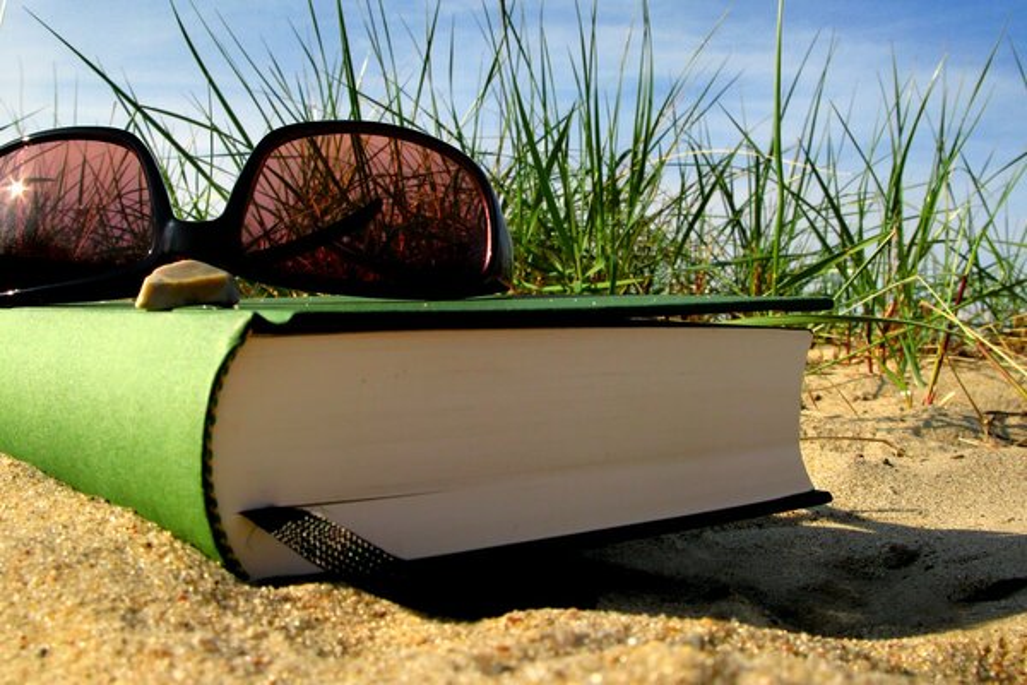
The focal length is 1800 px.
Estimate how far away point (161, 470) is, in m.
0.321
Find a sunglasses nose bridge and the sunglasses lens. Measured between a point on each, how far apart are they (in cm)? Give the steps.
Sunglasses nose bridge: pixel (201, 242), depth ~ 42.3 cm
Sunglasses lens: pixel (368, 216), depth ~ 45.2 cm
Offset in the image plane ~ 3.8 cm
Depth offset = 45.2 - 42.3 = 2.9 cm
Total distance = sqrt(offset in the image plane**2 + depth offset**2) = sqrt(3.8**2 + 2.9**2) = 4.8 cm
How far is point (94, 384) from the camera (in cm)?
34.3
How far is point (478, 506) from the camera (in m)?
0.337
